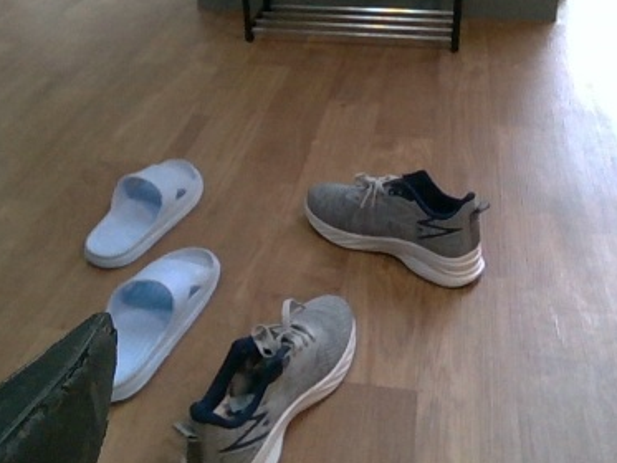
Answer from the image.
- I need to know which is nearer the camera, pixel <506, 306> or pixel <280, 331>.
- Pixel <280, 331> is in front.
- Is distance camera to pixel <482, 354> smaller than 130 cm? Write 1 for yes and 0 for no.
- 1
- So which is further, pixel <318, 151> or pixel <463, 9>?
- My answer is pixel <463, 9>.
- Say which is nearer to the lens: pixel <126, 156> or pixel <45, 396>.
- Pretty sure it's pixel <45, 396>.
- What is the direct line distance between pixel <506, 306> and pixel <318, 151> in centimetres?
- Just about 47.5 cm.
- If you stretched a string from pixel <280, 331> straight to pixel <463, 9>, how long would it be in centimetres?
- Roughly 131.6 cm in a straight line.
